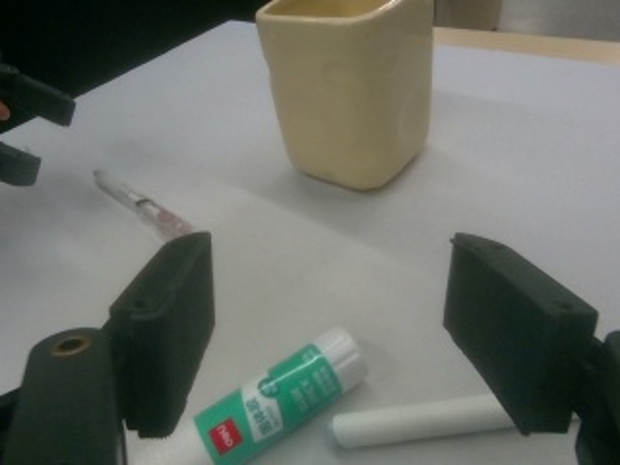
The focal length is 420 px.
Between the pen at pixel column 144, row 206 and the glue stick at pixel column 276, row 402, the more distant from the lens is the pen.
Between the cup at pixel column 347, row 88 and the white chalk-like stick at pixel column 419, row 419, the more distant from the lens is the cup.
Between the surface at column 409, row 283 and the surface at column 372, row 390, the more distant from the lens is the surface at column 409, row 283.
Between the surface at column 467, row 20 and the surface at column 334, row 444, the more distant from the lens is the surface at column 467, row 20.
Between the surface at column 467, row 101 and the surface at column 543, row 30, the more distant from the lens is the surface at column 543, row 30.
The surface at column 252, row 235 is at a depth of 10.5 inches.
